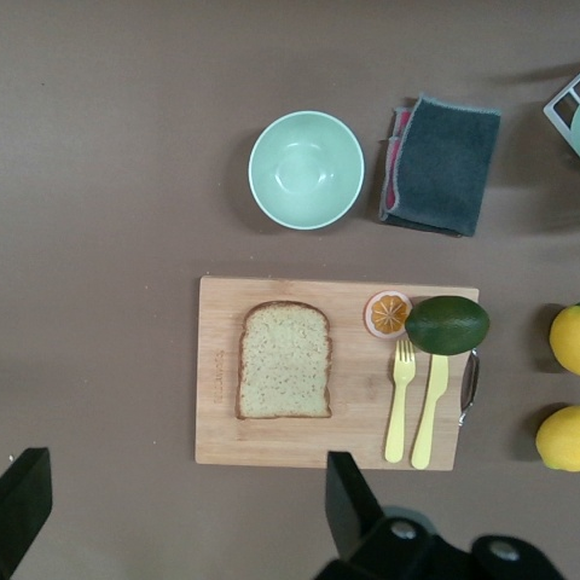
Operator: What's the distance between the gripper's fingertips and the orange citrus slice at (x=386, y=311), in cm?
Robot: Distance is 43.6 cm.
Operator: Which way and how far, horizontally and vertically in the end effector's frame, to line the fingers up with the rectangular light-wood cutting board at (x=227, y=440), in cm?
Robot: It's 1.9 cm right and 17.4 cm down.
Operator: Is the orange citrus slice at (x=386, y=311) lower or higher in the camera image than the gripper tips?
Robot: In the camera image, the orange citrus slice at (x=386, y=311) appears higher than the gripper tips.
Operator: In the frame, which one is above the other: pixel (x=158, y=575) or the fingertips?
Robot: The fingertips appear above pixel (x=158, y=575) in the frame.
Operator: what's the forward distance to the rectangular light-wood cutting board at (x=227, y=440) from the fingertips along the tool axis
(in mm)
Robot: Still 405 mm.
